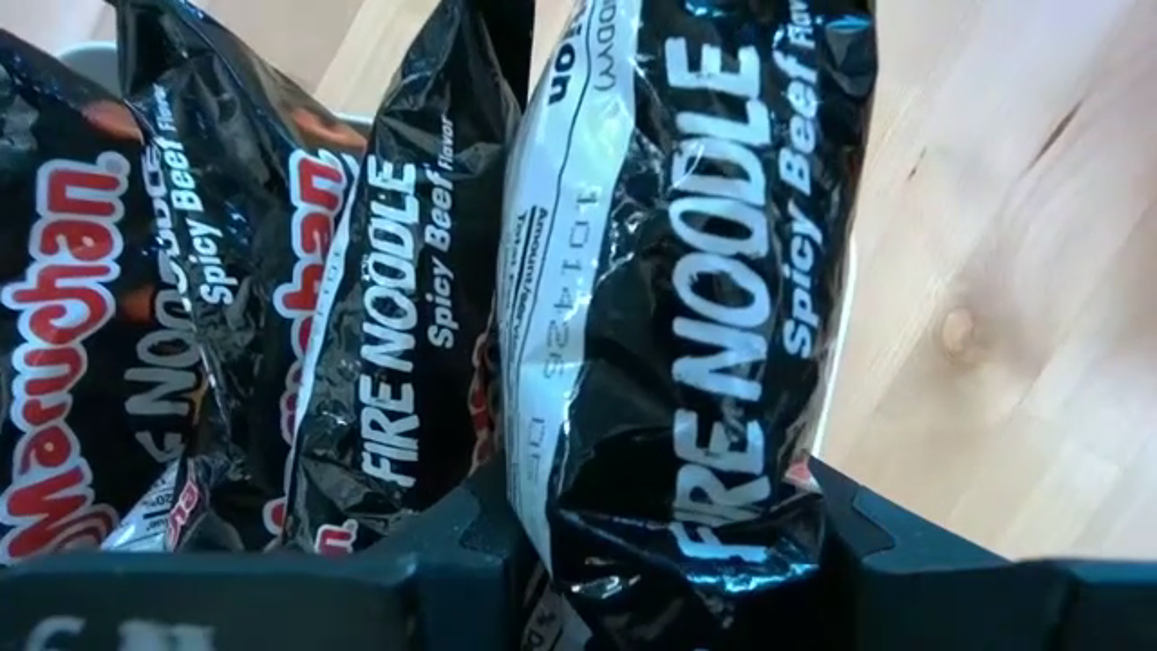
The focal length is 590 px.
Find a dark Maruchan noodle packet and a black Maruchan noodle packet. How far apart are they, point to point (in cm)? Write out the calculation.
Dark Maruchan noodle packet: at (684, 163), depth ≈ 5.9 cm
Black Maruchan noodle packet: at (102, 378), depth ≈ 12.1 cm
Offset across the image ≈ 11.4 cm
Depth offset = 12.1 − 5.9 = 6.2 cm
Distance = √(offset across the image² + depth offset²) = √(11.4² + 6.2²) = 13.0 cm
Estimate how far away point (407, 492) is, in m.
0.10
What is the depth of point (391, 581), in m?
0.04
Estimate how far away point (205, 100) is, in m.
0.11
